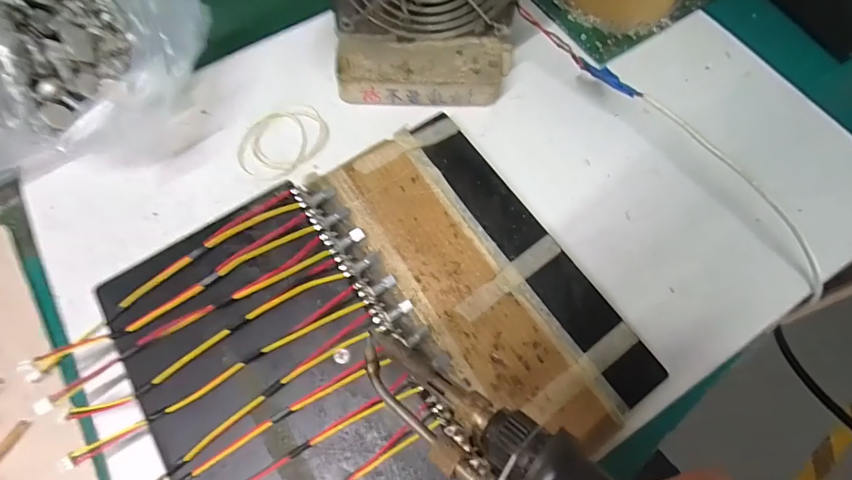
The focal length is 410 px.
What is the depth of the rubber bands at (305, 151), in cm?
27.8
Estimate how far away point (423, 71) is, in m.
0.276
